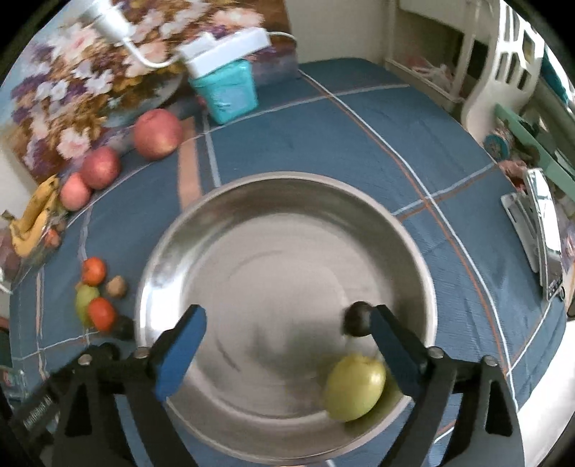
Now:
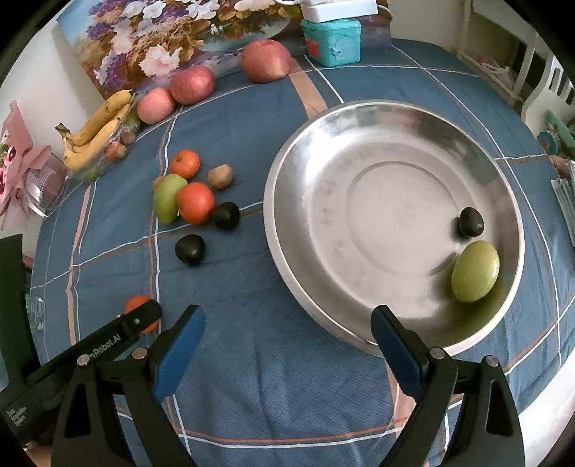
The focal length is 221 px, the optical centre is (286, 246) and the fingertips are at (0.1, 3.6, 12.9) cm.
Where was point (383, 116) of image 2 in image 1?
[252, 196]
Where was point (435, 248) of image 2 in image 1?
[311, 351]
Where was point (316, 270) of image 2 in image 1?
[184, 383]
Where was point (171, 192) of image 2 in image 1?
[85, 304]
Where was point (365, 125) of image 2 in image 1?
[233, 212]
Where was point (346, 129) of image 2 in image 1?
[211, 223]
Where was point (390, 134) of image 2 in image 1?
[262, 215]
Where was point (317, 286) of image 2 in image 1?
[185, 399]
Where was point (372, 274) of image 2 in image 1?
[238, 384]
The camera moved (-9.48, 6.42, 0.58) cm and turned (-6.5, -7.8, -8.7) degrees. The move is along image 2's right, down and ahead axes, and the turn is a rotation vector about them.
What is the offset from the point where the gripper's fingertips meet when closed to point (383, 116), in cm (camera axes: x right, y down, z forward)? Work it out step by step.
Same point in image 1: (252, 196)
Lens distortion: too large to triangulate
Depth by eye ≈ 17.9 cm
Right of the camera ≈ 9.7 cm
Down from the camera ≈ -13.1 cm
Offset = (right, down, depth) - fingertips = (9.7, -13.1, 17.9) - (0.1, 3.6, 12.9) = (9.6, -16.7, 5.0) cm
Would the fingertips close on that exact spot? no
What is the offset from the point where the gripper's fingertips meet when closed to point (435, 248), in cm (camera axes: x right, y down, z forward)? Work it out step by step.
Same point in image 1: (311, 351)
Lens distortion: too large to triangulate
Depth by eye ≈ 15.3 cm
Right of the camera ≈ 12.4 cm
Down from the camera ≈ 0.1 cm
Offset = (right, down, depth) - fingertips = (12.4, 0.1, 15.3) - (0.1, 3.6, 12.9) = (12.3, -3.5, 2.4) cm
Would the fingertips close on that exact spot? no
